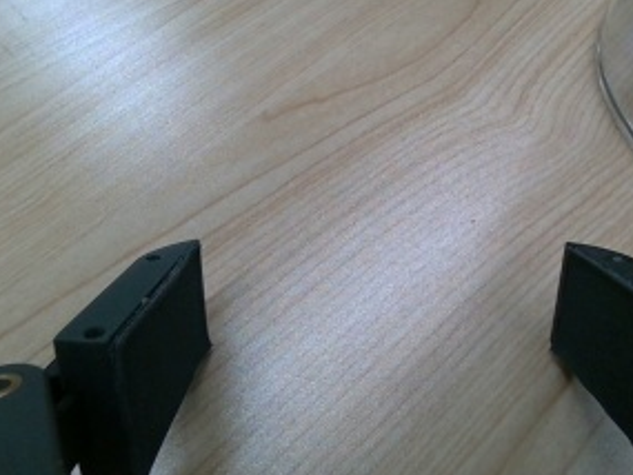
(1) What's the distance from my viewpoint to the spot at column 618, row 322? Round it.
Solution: 7 centimeters.
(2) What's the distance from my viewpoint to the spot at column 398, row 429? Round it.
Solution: 9 centimeters.
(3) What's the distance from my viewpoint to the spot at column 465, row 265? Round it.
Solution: 11 centimeters.
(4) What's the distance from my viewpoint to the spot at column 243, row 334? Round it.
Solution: 10 centimeters.
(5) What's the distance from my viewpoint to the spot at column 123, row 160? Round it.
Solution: 13 centimeters.
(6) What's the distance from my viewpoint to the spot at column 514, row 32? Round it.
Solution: 15 centimeters.
